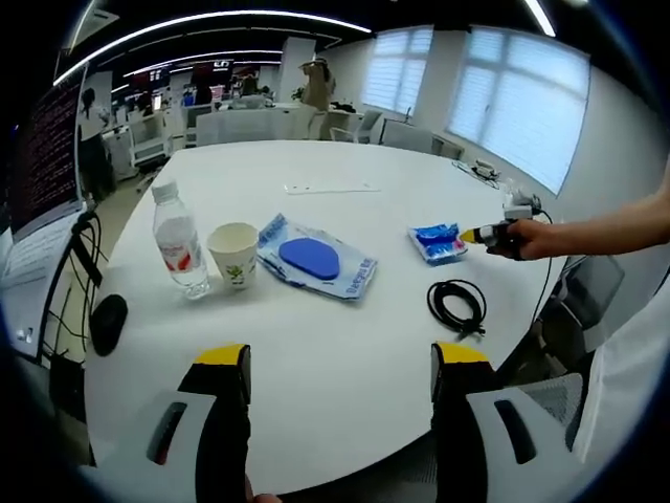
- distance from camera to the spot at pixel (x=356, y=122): 304.7 centimeters
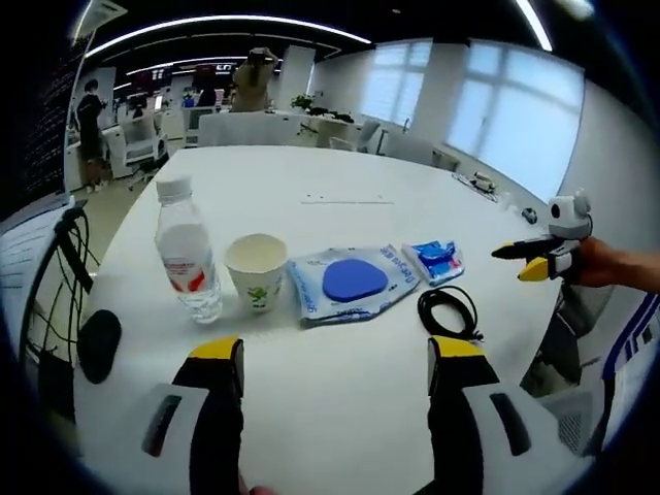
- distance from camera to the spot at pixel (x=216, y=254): 31.7 centimeters
